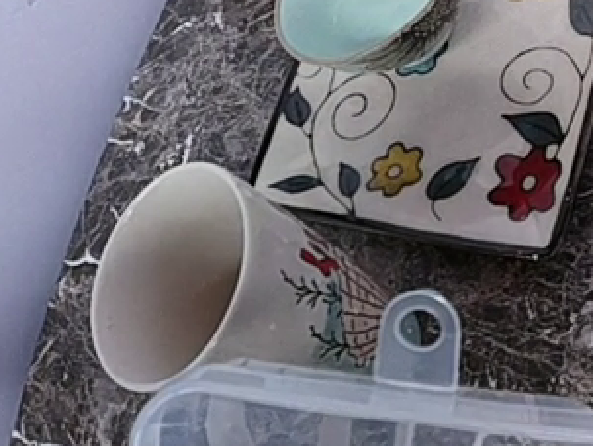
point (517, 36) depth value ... 348 mm
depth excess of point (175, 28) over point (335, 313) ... 343 mm
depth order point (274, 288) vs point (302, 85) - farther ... point (302, 85)
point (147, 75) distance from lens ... 607 mm
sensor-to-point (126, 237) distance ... 287 mm
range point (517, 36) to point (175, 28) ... 360 mm
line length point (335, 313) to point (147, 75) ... 413 mm
